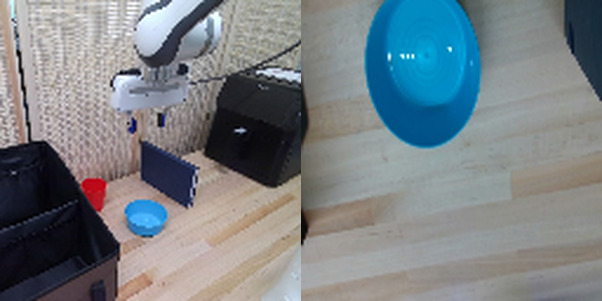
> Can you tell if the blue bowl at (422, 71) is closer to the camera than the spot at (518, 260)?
Yep
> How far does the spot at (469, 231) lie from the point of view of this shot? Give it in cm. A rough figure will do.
Somewhere near 43 cm.
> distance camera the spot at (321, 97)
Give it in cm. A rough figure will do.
Approximately 37 cm.
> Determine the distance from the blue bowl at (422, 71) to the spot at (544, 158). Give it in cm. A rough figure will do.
Roughly 18 cm in a straight line.
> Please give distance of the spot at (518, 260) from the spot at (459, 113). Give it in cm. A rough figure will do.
About 21 cm, straight-line.
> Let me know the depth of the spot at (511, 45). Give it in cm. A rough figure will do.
The spot at (511, 45) sits about 34 cm away.
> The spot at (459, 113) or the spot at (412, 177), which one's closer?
That would be the spot at (459, 113).
